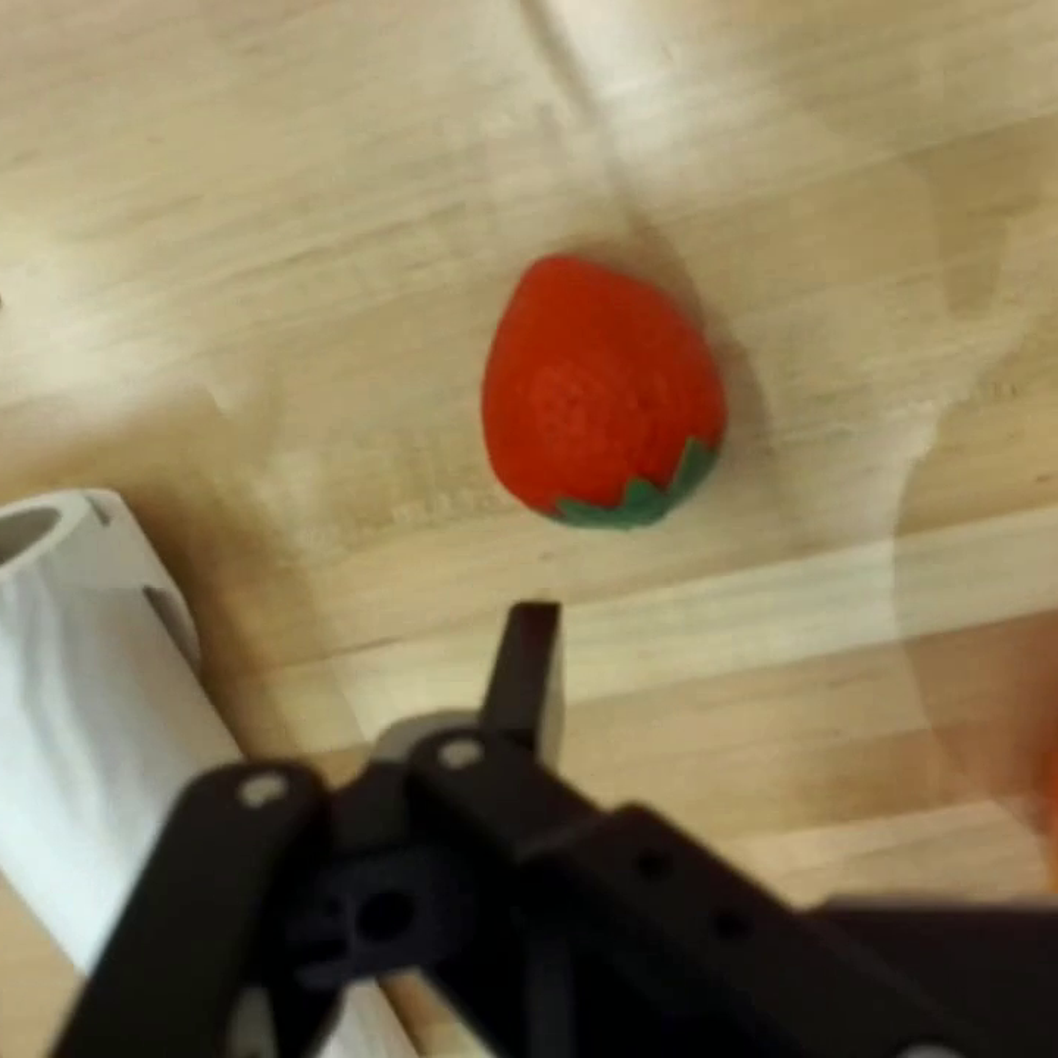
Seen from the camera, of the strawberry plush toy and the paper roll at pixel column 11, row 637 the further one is the paper roll.
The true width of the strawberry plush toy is 4.3 centimetres.
